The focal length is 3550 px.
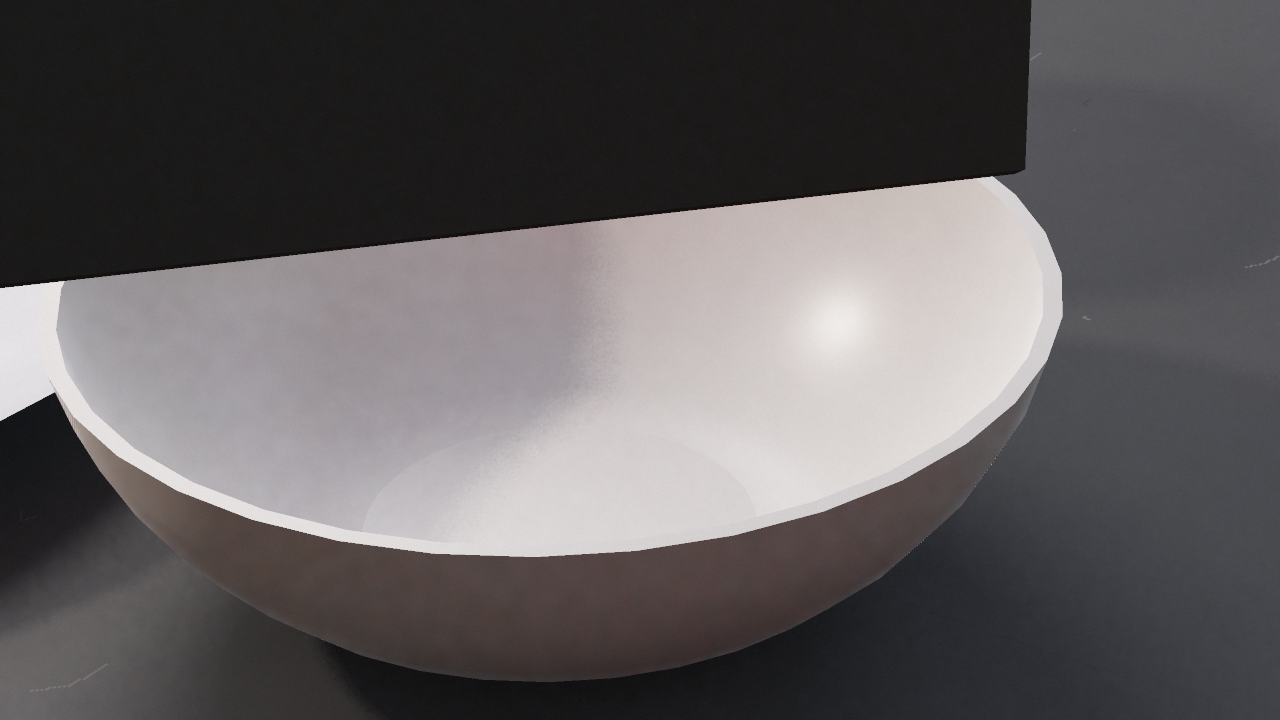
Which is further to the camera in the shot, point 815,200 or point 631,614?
point 815,200

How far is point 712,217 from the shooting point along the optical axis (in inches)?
24.64

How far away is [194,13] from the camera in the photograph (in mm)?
399

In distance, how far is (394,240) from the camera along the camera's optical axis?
1.371 ft

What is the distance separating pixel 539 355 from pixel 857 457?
66 mm

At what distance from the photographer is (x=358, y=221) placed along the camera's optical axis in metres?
0.416

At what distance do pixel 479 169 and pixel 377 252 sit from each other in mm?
209

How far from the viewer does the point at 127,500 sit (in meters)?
0.532

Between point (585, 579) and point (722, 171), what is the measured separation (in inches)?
3.61

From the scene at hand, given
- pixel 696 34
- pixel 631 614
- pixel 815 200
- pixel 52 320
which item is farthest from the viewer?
pixel 815 200

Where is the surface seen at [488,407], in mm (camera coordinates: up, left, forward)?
(-8, 26, 616)

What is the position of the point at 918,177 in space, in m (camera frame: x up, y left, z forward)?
(0.022, -0.034, 0.428)

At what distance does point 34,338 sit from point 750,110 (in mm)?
239

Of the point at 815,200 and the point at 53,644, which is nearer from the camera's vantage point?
the point at 53,644

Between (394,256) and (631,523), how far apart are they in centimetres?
7.4

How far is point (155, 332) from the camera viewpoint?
58.9 cm

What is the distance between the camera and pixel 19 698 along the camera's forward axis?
55.0 centimetres

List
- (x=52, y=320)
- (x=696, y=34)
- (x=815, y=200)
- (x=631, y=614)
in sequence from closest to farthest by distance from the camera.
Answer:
(x=696, y=34) < (x=631, y=614) < (x=52, y=320) < (x=815, y=200)

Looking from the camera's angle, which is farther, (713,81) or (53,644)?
(53,644)

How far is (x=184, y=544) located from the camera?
0.523 meters

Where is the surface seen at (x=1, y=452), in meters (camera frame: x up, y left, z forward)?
(-0.016, 0.111, 0.615)

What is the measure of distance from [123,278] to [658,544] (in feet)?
0.436

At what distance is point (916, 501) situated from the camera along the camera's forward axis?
0.515 m
